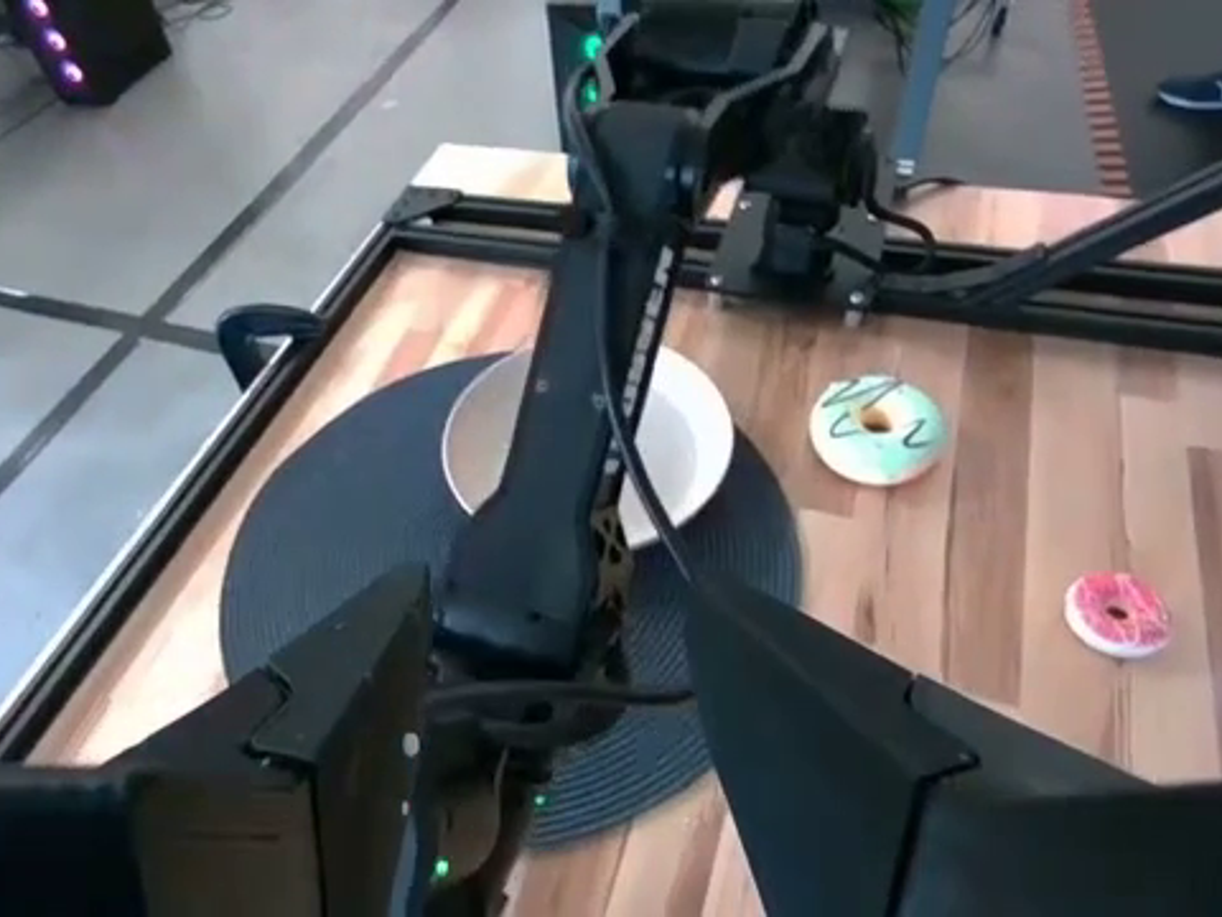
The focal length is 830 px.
Question: Which is shorter in length in real life, the pink-iced donut at pixel (1118, 620) or the white iced donut at pixel (877, 419)?
Answer: the pink-iced donut

Question: Imagine someone sliding the pink-iced donut at pixel (1118, 620) over to the white iced donut at pixel (877, 419). Right or left, in the image?
Answer: left

Question: If the robot picked up the pink-iced donut at pixel (1118, 620) and carried it over to the white iced donut at pixel (877, 419), would it move up or down in the image?
Answer: up

